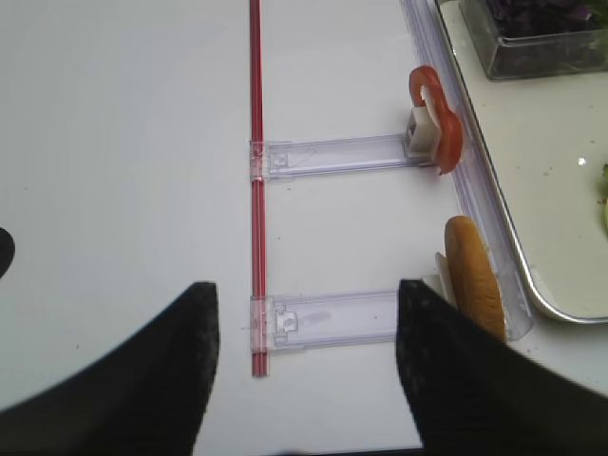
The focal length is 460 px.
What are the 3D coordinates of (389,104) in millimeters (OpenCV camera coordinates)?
(78, -93, 427)

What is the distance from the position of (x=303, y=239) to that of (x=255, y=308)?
2.54 inches

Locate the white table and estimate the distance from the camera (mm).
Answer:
[114, 142], 420 mm

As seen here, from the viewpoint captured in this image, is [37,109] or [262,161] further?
[37,109]

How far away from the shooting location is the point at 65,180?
0.401 meters

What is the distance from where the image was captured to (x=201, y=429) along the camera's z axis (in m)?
0.297

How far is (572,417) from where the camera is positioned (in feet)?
0.195

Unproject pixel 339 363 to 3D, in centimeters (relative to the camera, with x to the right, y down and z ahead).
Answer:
(2.3, 10.6, 31.3)

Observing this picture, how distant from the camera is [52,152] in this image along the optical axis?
418 mm

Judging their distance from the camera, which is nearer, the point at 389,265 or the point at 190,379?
the point at 190,379

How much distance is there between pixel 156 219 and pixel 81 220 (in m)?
0.062

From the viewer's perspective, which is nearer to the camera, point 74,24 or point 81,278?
point 81,278

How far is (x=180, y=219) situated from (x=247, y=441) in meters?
0.172

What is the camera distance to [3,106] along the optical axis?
0.450 m

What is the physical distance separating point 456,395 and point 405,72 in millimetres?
405

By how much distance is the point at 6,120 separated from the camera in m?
0.441

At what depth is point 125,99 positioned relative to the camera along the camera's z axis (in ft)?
1.465

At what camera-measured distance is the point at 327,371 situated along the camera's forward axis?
311 millimetres
